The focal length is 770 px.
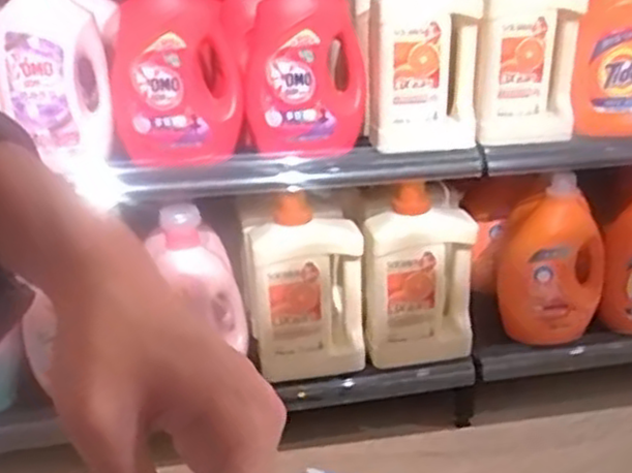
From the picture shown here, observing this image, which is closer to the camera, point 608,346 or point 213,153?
point 213,153

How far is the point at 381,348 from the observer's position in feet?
4.50

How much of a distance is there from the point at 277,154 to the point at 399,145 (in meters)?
0.20

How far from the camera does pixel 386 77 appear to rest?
1.26 m

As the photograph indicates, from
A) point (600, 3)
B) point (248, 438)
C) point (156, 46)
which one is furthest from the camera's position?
point (600, 3)

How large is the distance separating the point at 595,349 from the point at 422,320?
44.6 cm

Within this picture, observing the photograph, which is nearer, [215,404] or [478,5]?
[215,404]

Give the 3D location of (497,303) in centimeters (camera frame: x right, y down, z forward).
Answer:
(36.7, 13.6, 154.7)

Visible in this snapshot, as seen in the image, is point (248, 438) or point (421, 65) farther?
point (421, 65)

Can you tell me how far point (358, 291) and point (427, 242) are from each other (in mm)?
157

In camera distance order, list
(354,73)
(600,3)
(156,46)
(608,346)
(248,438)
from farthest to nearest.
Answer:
(608,346) > (600,3) > (354,73) > (156,46) > (248,438)

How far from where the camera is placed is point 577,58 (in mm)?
1385

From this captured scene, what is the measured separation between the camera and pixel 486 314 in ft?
5.12

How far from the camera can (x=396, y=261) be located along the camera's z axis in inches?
52.18

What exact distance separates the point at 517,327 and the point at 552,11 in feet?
1.89

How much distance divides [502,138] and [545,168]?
0.09 meters

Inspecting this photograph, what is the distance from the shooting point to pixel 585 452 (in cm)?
48.7

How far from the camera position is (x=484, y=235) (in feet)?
5.23

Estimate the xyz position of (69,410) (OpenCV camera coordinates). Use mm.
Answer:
(-83, 59, 259)

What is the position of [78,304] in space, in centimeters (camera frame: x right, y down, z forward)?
(-8.5, 2.5, 27.8)

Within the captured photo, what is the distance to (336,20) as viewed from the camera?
4.013ft

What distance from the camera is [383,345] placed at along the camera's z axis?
1371 mm

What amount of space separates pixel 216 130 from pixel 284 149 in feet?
0.39
